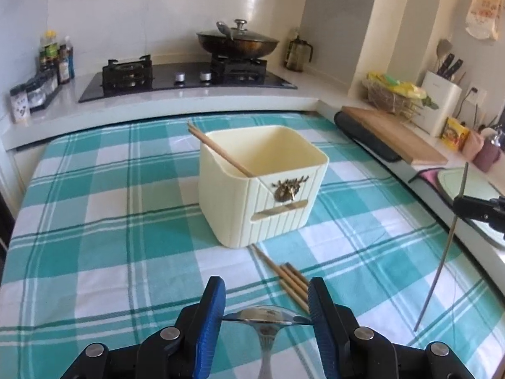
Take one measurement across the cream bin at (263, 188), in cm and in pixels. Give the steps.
True size ≈ 18.3 cm
Opposite edges: (259, 126), (262, 240)
Size in pixels = √((262 - 259)² + (240 - 126)²) = 114 px
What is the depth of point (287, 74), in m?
1.06
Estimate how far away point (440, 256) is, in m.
0.44
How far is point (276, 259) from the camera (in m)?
0.38
